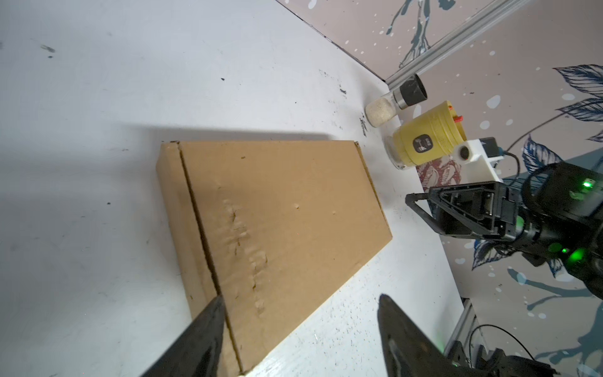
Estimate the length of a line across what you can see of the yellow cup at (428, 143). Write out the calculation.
True span ~ 10.5 cm
Opposite edges: (414, 118), (437, 158)
Span in pixels = sqrt((437 - 414)**2 + (158 - 118)**2) = 46 px
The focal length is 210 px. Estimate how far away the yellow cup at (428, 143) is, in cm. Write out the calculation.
Depth = focal length * true span / span in pixels = 210 * 10.5 / 46 = 47.9 cm
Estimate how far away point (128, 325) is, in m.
0.15
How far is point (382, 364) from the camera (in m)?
0.31
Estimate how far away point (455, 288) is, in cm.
59.6
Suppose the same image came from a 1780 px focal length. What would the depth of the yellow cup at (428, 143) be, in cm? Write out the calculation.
Depth = focal length * true span / span in pixels = 1780 * 10.5 / 46 = 406.3 cm
